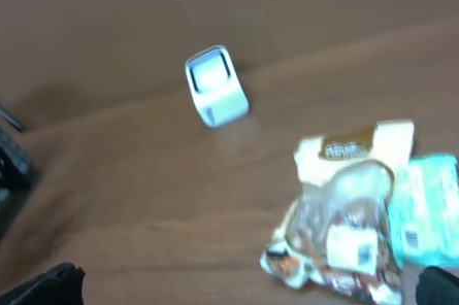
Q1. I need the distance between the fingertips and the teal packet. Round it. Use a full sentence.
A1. The teal packet lies roughly 29 cm from the fingertips.

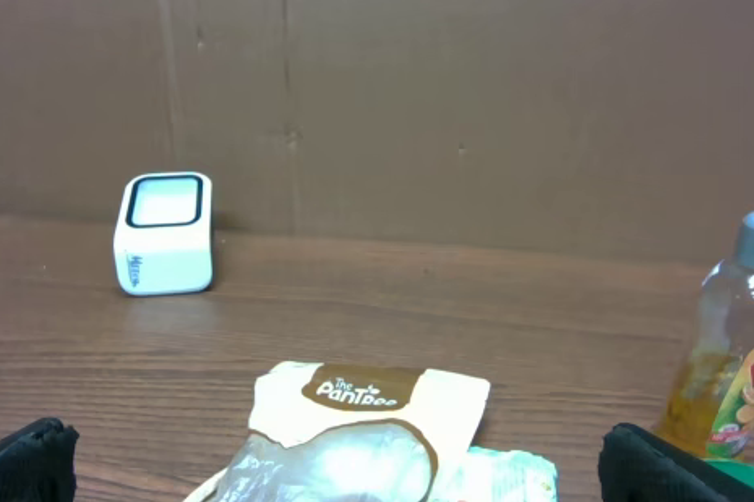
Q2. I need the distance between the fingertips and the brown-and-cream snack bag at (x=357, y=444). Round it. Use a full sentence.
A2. The brown-and-cream snack bag lies roughly 20 cm from the fingertips.

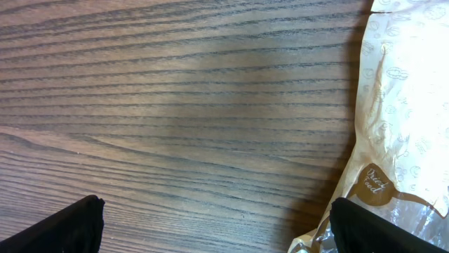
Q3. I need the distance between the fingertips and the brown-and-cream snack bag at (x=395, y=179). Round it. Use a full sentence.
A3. The brown-and-cream snack bag lies roughly 8 cm from the fingertips.

